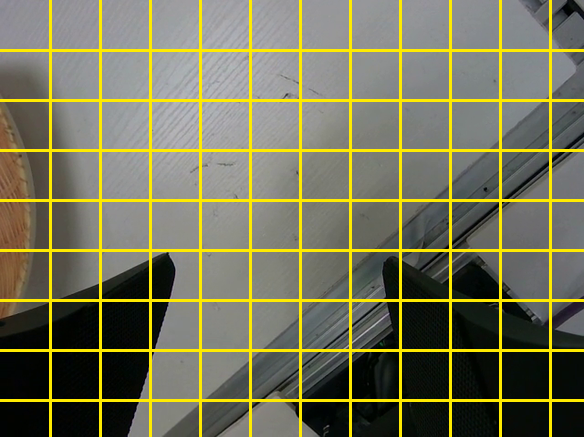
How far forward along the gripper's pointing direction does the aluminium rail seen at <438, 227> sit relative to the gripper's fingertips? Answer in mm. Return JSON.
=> {"result_mm": 92}
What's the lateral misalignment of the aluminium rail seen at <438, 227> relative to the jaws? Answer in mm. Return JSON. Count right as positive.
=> {"right_mm": 120}
